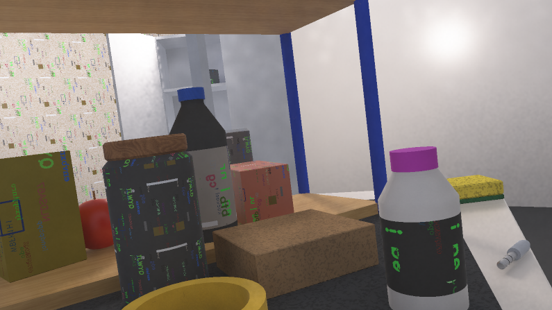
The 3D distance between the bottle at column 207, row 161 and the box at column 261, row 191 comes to 8.2 centimetres.
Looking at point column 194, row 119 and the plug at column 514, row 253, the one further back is point column 194, row 119.
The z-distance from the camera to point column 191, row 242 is 34.5 centimetres.
